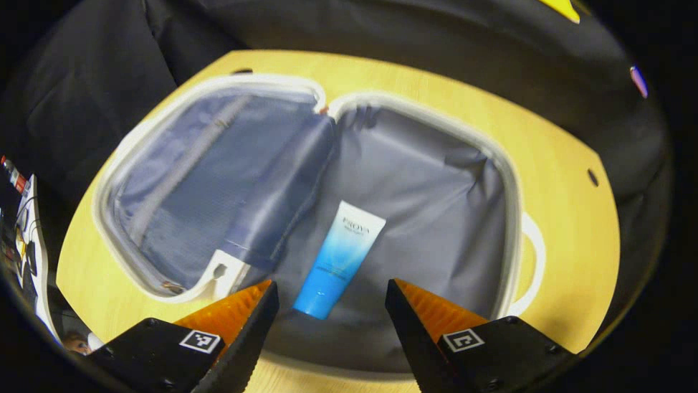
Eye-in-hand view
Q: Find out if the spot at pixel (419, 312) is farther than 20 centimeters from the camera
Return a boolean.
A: false
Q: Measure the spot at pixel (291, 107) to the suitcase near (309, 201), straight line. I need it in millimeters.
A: approx 135 millimeters
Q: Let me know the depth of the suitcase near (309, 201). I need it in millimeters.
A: 189 millimeters or so.
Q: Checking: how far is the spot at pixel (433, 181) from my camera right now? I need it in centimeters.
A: I'd say 24.2 centimeters.
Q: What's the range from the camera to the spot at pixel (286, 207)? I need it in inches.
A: I'd say 6.4 inches.
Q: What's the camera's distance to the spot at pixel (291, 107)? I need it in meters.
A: Looks like 0.237 meters.
